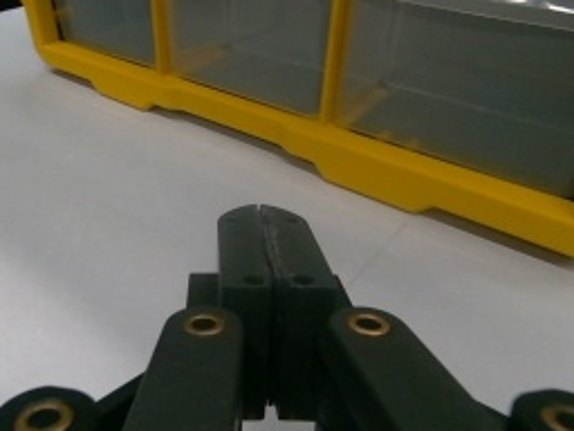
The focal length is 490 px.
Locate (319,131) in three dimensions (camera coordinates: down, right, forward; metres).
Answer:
(-0.043, 0.016, 0.258)

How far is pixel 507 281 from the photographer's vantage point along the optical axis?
21.2cm

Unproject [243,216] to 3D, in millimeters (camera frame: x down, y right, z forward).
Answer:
(0, -11, 120)

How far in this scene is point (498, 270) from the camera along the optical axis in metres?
0.22

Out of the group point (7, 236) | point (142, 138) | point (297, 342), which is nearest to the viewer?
point (297, 342)

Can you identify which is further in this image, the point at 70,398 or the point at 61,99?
the point at 61,99

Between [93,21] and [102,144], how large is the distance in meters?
0.10

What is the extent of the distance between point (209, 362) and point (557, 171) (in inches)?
7.63

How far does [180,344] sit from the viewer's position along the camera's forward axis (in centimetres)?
6.8

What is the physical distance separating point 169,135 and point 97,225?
0.10 m

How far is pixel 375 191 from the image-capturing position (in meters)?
0.25

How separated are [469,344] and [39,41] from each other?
35.9 centimetres

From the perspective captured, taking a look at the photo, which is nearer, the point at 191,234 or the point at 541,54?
the point at 541,54

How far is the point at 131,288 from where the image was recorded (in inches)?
7.63

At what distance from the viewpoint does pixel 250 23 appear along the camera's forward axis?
0.848 ft

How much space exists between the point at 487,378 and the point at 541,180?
91mm

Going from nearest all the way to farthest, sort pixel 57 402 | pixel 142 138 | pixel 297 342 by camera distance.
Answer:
pixel 57 402, pixel 297 342, pixel 142 138

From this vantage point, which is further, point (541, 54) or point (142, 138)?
point (142, 138)

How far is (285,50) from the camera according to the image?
25.4 centimetres

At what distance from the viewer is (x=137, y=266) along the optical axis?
206mm

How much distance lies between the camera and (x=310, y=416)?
0.09 meters

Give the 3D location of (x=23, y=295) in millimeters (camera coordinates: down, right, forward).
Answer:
(33, -108, 186)

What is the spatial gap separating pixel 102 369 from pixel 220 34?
19.3 cm
